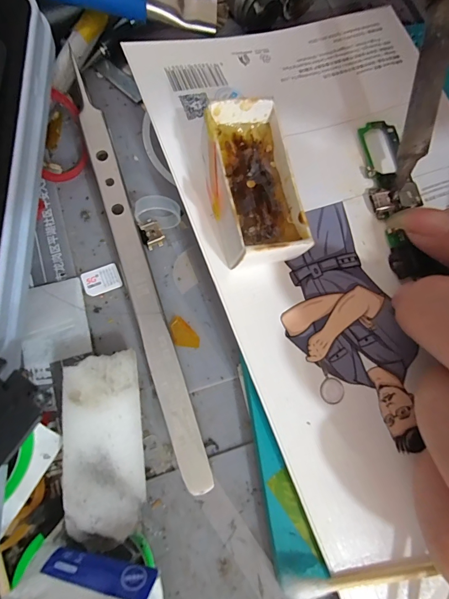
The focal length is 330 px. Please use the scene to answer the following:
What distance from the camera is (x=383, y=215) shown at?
12.0cm

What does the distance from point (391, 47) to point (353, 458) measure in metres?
0.161

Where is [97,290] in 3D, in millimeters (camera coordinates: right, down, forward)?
(-44, -3, 114)

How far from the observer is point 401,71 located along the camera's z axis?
0.139m

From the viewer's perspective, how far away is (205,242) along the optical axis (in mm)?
107

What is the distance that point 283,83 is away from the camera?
0.131 m

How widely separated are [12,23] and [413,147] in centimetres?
13.2

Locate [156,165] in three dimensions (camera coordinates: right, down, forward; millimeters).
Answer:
(-27, -52, 129)

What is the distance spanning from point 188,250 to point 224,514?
8.5 cm

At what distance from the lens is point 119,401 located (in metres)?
0.094

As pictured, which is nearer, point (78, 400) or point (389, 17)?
point (78, 400)

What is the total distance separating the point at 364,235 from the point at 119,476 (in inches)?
4.22

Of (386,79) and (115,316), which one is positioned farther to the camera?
(386,79)

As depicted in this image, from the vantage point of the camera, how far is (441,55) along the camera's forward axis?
10.4cm

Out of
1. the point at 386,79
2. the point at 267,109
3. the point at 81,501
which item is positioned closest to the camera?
the point at 81,501

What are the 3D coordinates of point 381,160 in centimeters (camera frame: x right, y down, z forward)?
(5.9, -5.2, 12.8)

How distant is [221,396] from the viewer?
0.108 metres

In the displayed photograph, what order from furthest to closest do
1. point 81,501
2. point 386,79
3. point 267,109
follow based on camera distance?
1. point 386,79
2. point 267,109
3. point 81,501

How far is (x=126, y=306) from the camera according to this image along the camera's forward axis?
0.114 meters

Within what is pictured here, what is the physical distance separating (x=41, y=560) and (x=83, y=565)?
11mm

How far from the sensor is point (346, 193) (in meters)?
0.122

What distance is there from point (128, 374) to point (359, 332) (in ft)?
0.240

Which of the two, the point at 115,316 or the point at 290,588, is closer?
the point at 290,588
